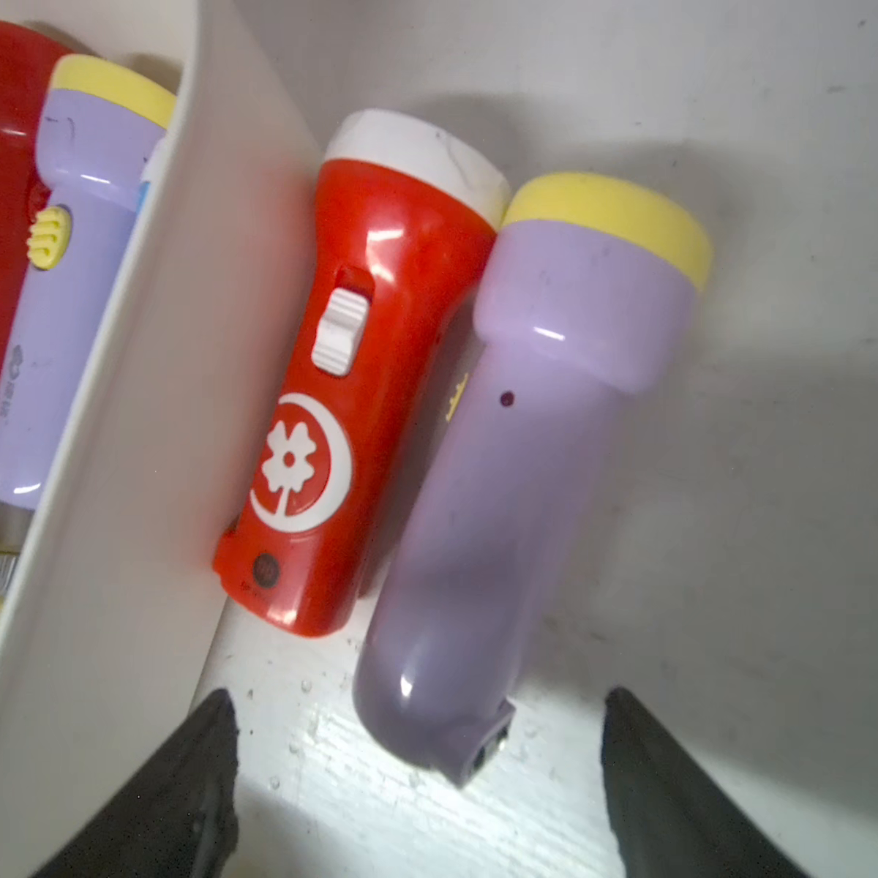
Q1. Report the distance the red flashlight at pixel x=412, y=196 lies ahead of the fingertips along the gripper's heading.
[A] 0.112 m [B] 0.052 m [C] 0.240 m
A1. B

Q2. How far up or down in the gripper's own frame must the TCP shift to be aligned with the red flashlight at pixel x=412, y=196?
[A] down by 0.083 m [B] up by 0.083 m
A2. B

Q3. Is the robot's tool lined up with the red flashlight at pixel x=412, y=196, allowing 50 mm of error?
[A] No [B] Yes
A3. A

